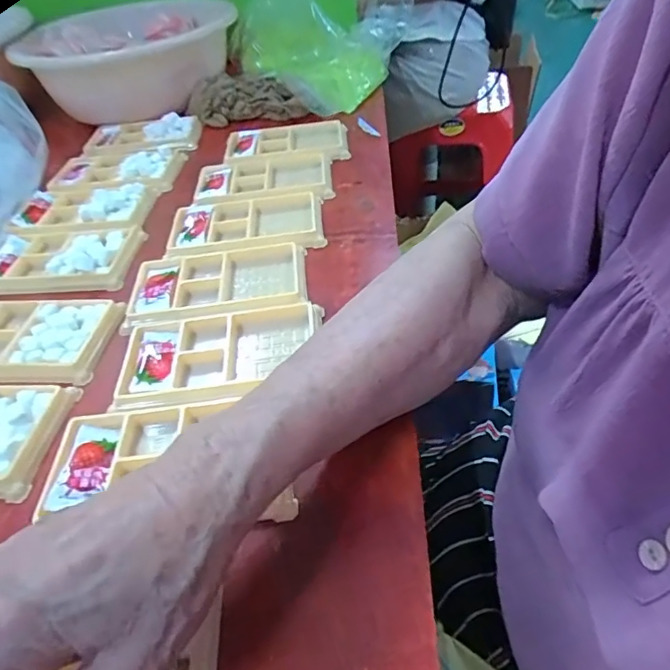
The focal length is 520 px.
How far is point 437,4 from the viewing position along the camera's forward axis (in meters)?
0.957

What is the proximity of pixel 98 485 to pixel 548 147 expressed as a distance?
0.281 meters

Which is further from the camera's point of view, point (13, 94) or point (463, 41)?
point (463, 41)

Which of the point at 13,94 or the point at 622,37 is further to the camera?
the point at 13,94

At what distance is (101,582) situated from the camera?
0.161 m

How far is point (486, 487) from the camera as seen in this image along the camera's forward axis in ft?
1.190

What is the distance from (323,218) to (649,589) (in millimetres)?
352

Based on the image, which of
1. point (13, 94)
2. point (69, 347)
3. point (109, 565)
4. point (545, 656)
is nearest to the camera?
point (109, 565)

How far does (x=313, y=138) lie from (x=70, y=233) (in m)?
0.274

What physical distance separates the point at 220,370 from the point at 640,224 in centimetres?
24.9

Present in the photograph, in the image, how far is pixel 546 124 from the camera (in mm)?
244

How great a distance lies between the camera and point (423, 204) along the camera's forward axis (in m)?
1.555

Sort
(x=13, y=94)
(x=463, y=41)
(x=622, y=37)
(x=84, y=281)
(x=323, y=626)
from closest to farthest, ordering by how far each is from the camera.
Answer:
(x=622, y=37)
(x=323, y=626)
(x=84, y=281)
(x=13, y=94)
(x=463, y=41)

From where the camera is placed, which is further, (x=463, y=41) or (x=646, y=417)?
(x=463, y=41)

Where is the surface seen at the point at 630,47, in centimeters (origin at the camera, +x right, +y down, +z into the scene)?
(11.0, -10.7, 19.4)

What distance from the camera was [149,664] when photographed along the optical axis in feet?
0.540

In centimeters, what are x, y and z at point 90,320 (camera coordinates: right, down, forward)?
(-18.0, -1.1, 38.0)

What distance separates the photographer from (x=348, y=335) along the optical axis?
0.820 ft

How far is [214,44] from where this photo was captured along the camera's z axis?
65.6 cm

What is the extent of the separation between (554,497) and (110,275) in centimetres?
35.3

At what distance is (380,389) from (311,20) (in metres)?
0.609

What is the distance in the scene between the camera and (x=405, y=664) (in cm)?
21.0

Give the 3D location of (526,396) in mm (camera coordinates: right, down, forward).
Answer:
(108, 35, 291)
